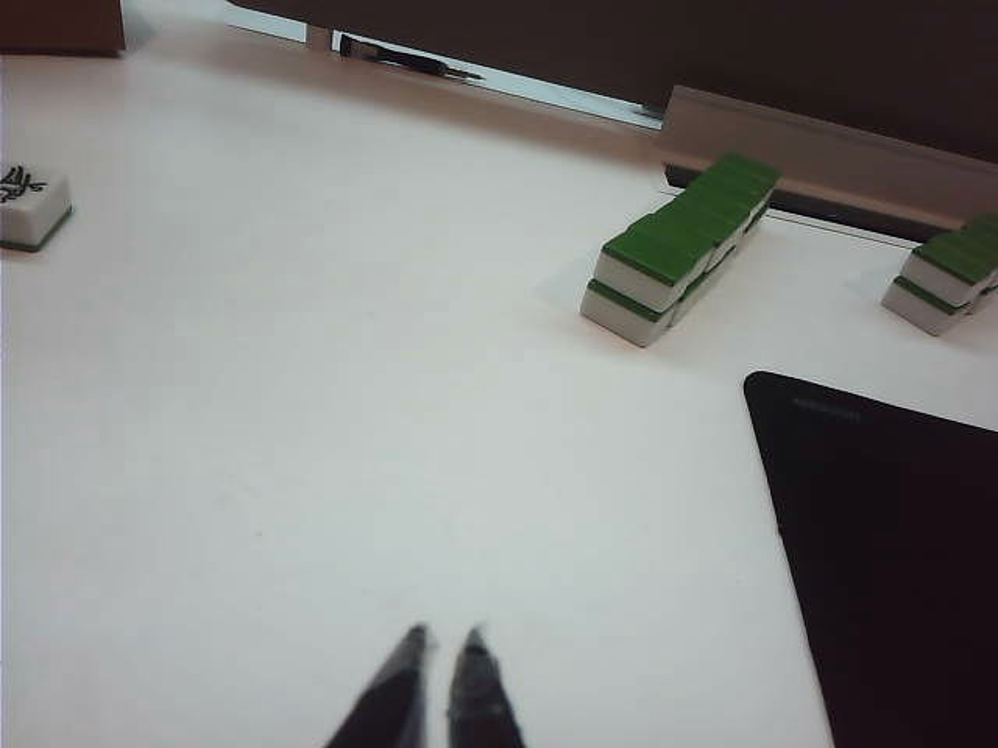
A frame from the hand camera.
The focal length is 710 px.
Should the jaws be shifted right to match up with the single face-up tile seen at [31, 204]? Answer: No
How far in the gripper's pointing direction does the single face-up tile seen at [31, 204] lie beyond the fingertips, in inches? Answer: 9.8
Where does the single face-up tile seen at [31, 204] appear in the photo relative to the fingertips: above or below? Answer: Above
